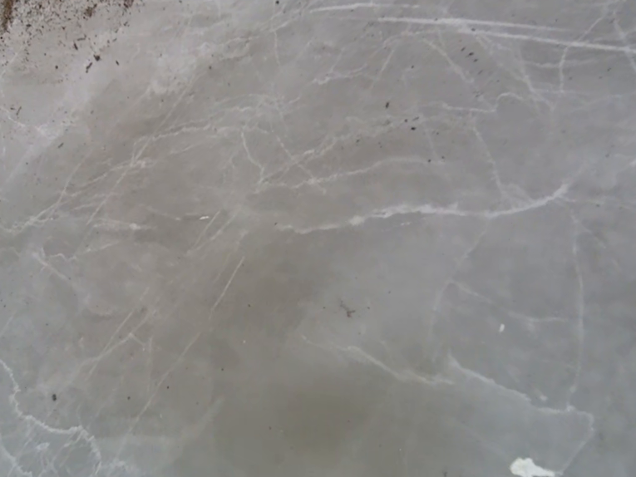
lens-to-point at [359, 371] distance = 6.7 inches.
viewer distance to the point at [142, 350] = 7.0 inches.
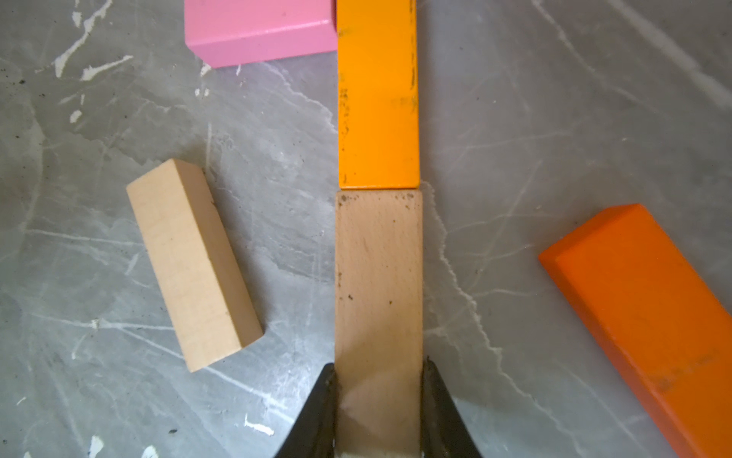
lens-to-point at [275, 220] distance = 4.3 inches.
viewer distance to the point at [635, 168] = 3.5 inches.
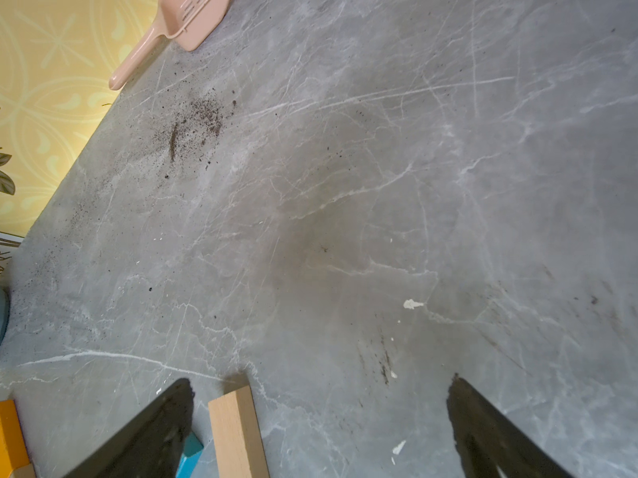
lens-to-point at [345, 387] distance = 6.1 inches.
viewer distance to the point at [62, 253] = 13.4 inches.
